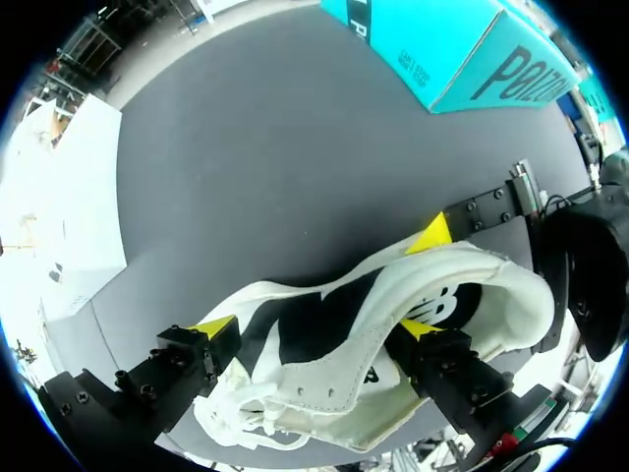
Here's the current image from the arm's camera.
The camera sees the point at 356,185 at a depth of 17 cm.
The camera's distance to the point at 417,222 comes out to 17 cm.
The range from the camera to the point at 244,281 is 18 cm.
